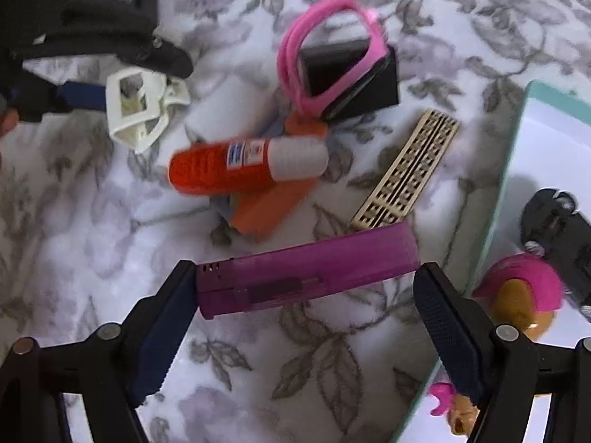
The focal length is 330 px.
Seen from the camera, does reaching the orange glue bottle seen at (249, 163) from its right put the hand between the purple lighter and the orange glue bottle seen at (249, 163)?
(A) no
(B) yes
B
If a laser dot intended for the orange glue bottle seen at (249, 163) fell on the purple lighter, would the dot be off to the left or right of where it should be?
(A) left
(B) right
B
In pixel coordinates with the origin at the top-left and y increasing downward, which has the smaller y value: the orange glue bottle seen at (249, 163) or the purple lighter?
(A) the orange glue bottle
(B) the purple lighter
A
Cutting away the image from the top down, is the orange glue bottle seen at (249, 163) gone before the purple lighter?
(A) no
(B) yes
B
